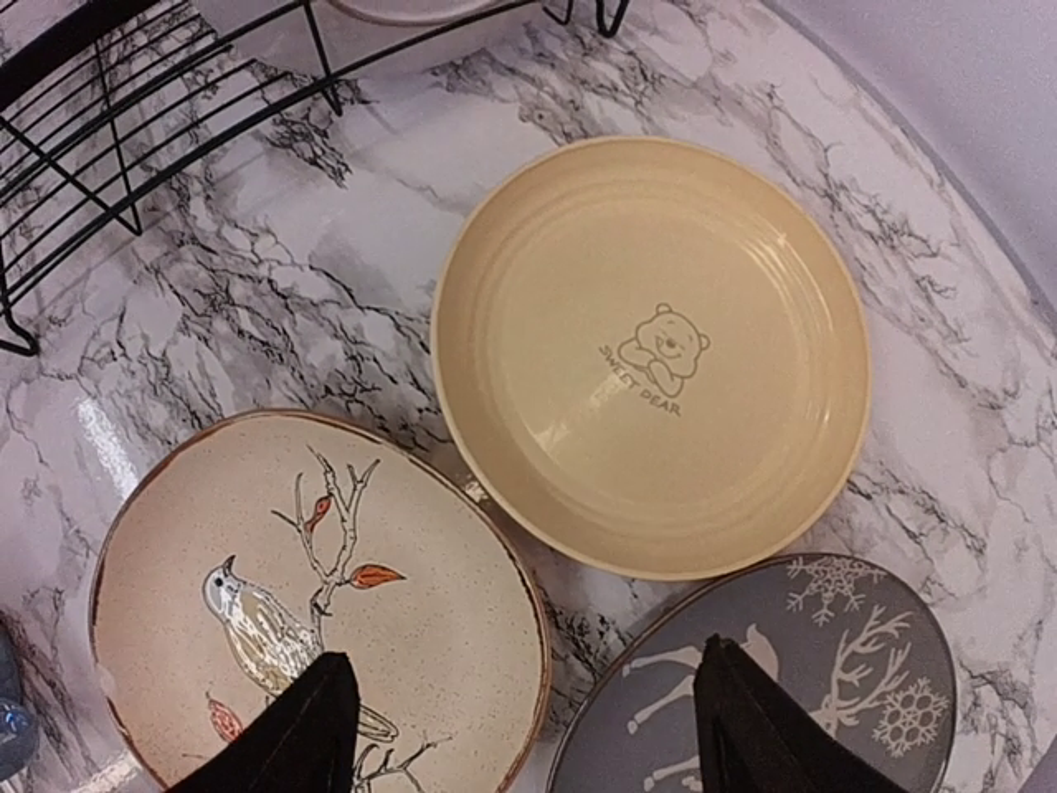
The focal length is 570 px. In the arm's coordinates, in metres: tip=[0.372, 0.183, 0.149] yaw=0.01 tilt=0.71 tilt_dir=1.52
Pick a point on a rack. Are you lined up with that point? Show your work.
Rack: at (93, 83)
Going straight down, the gripper lands at: (505, 602)
Gap right in the picture ≈ -0.294 m
Gap up in the picture ≈ 0.309 m
Picture right, in the arm's axes = (cos(yaw), sin(yaw)) = (cos(0.01), sin(0.01)) = (1.000, 0.010)
Picture up, in the arm's axes = (-sin(yaw), cos(yaw)) = (-0.010, 1.000)
Move = gap right · picture right + gap up · picture up = -0.294 · (1.000, 0.010) + 0.309 · (-0.010, 1.000) = (-0.297, 0.306) m
Target = tip + move = (0.372, 0.183) + (-0.297, 0.306) = (0.075, 0.489) m
Distance to move = √((-0.297)² + 0.306²) = 0.426 m
Lined up (within 0.02 m)? 0.426 ≥ 0.02, so no
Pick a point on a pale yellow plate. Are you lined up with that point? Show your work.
Pale yellow plate: at (651, 356)
Going straight down, the gripper lands at: (505, 602)
Gap right in the picture ≈ 0.065 m
Gap up in the picture ≈ 0.103 m
Picture right, in the arm's axes = (cos(yaw), sin(yaw)) = (cos(0.01), sin(0.01)) = (1.000, 0.010)
Picture up, in the arm's axes = (-sin(yaw), cos(yaw)) = (-0.010, 1.000)
Move = gap right · picture right + gap up · picture up = 0.065 · (1.000, 0.010) + 0.103 · (-0.010, 1.000) = (0.064, 0.104) m
Target = tip + move = (0.372, 0.183) + (0.064, 0.104) = (0.436, 0.287) m
Distance to move = √(0.064² + 0.104²) = 0.122 m
Lined up (within 0.02 m)? 0.122 ≥ 0.02, so no
